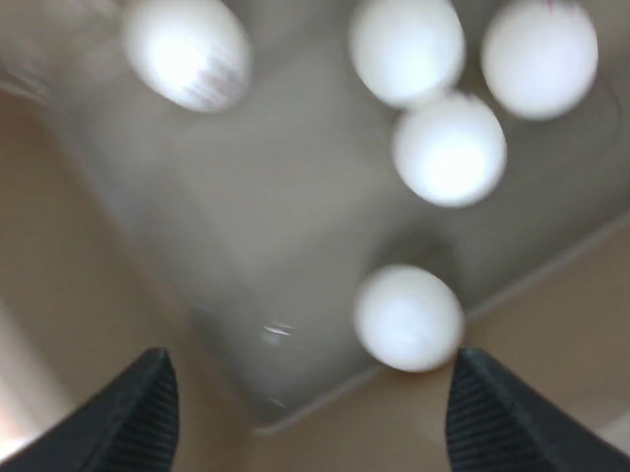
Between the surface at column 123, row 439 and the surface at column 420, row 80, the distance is 17 cm.
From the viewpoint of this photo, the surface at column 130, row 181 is 24 cm away.
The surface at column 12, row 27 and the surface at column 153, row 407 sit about 16 cm from each other.
